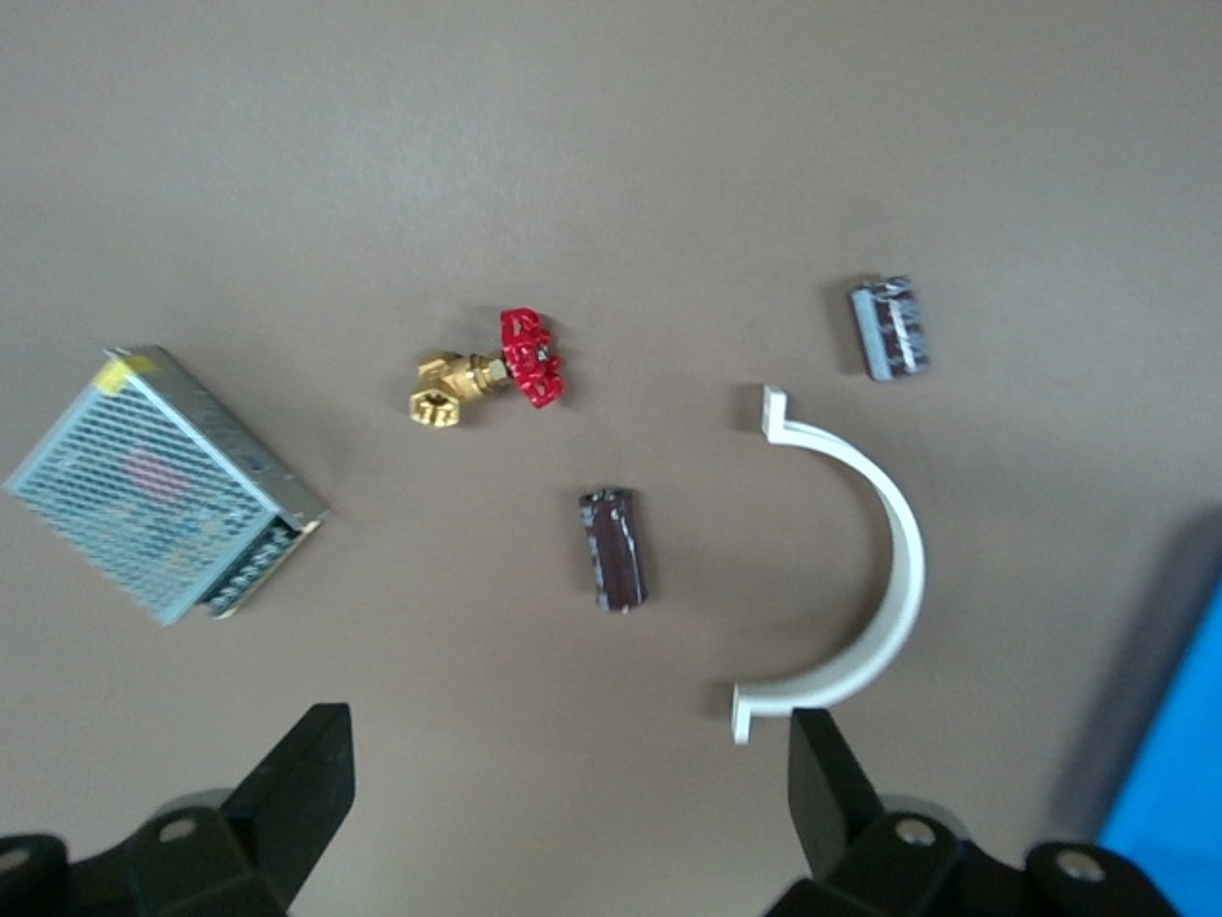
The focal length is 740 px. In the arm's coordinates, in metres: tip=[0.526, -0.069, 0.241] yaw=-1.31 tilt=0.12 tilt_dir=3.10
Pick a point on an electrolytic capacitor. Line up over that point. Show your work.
Electrolytic capacitor: at (617, 547)
Where the gripper would land: (613, 492)
Error right in the image ≈ 0.003 m
Error up in the image ≈ -0.029 m
Image right, in the arm's axes = (cos(yaw), sin(yaw)) = (cos(-1.31), sin(-1.31)) = (0.258, -0.966)
Image up, in the arm's axes = (-sin(yaw), cos(yaw)) = (0.966, 0.258)
Move = error right × image right + error up × image up = 0.003 × (0.258, -0.966) + (-0.029) × (0.966, 0.258) = (-0.027, -0.010) m
Goal = tip + move = (0.526, -0.069) + (-0.027, -0.010) = (0.499, -0.079) m
Distance to move = √((-0.027)² + (-0.010)²) = 0.029 m
Lined up before moving (within 0.02 m)? 0.029 ≥ 0.02, so no
